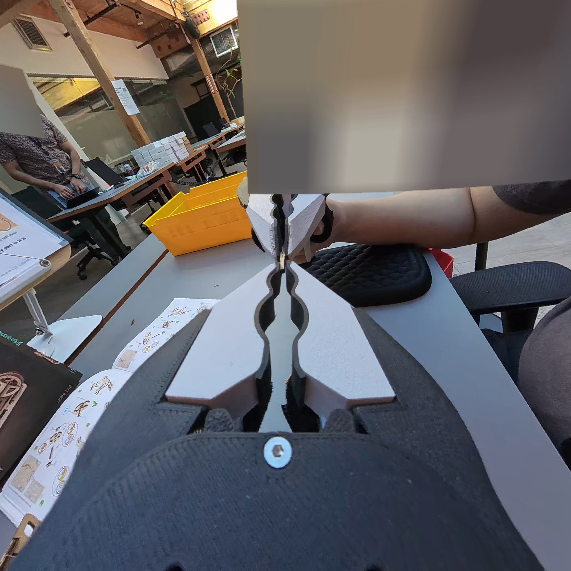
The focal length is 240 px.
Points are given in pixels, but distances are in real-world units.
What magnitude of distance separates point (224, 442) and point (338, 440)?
2.5 centimetres

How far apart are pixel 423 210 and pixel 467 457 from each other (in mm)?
337

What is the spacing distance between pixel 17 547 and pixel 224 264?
41.3 cm

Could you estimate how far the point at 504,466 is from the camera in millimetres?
163

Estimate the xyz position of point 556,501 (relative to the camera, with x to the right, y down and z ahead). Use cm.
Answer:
(16.4, 13.1, 14.5)

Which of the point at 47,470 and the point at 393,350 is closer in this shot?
the point at 393,350

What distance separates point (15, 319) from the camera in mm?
2579

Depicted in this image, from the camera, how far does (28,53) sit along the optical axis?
376.1cm

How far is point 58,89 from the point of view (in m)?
4.137

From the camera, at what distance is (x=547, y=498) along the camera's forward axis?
0.147m

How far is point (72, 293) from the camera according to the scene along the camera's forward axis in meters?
2.639

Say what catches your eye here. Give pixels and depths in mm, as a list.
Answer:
- grey table (197,278): 489 mm
- black cushion (371,274): 319 mm

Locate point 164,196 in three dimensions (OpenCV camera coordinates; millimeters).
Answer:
(-1602, -1180, 3174)

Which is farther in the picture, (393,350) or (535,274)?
(535,274)

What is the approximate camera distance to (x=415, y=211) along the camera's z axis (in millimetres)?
322

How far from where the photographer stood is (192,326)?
0.088 meters

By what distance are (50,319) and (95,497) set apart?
3.129m

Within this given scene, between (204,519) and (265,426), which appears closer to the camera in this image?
(204,519)
